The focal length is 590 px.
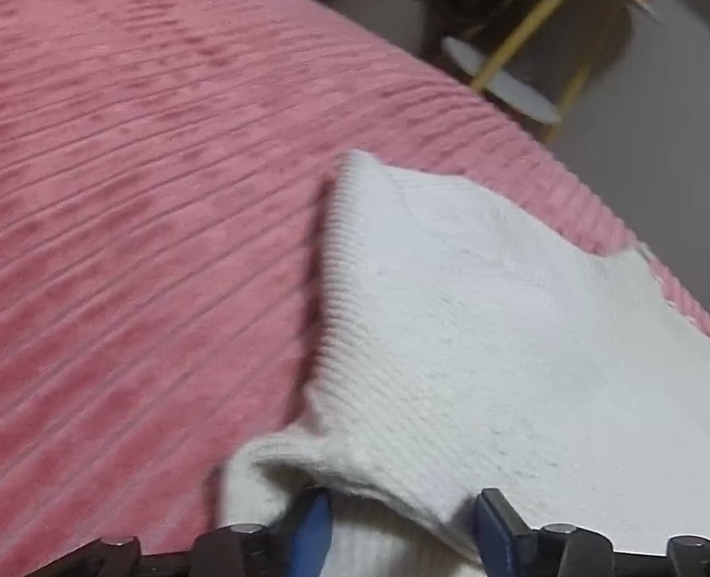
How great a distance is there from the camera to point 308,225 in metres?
0.230

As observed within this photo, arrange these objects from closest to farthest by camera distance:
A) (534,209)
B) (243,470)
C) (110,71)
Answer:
1. (243,470)
2. (110,71)
3. (534,209)

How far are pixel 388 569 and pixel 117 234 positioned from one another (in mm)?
130

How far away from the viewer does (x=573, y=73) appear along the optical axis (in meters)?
1.606

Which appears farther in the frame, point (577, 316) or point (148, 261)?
point (577, 316)

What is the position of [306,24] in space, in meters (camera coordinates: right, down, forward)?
(-0.035, -0.181, 0.376)

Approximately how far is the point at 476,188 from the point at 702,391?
17.5cm

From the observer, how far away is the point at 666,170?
1.565 meters

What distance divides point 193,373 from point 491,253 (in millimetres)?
151

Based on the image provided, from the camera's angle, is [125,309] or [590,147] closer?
[125,309]

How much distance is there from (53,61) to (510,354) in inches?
9.16

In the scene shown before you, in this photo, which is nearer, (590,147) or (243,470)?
(243,470)

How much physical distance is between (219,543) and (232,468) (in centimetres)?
4.7

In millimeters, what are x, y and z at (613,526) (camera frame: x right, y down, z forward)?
(83, 75, 167)

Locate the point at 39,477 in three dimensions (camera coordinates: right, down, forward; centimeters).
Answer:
(-7.5, 4.2, 12.0)

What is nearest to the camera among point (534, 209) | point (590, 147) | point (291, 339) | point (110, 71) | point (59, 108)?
point (291, 339)

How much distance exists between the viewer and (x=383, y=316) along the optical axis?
0.186 m

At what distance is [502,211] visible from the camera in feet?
0.965

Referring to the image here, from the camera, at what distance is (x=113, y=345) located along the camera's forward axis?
15.4 centimetres

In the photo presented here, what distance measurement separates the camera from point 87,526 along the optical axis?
11.8 cm

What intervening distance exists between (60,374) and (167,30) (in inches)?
8.99

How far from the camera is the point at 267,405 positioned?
0.537ft

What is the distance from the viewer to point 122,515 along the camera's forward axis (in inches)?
4.89
